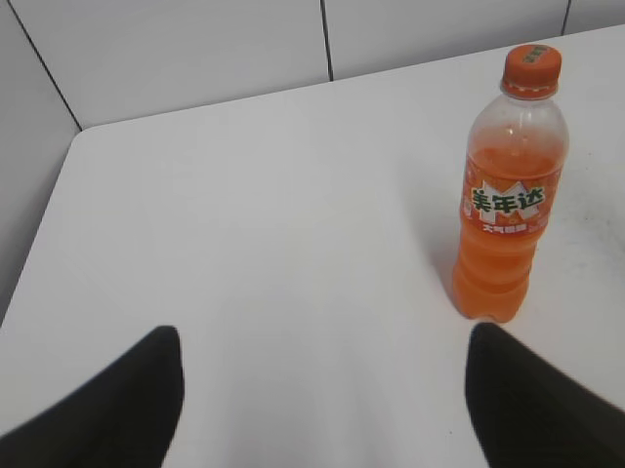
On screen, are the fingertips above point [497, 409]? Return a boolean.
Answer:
True
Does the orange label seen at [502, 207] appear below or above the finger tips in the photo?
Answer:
Above
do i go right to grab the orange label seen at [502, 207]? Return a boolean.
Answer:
True
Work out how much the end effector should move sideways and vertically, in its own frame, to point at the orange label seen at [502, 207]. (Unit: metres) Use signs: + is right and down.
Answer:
(0.117, 0.028)
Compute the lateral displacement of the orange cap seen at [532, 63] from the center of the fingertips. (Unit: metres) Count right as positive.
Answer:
0.113
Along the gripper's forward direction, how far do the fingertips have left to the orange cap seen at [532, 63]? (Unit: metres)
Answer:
0.172
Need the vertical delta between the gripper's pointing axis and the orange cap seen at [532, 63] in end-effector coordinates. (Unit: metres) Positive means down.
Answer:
-0.060
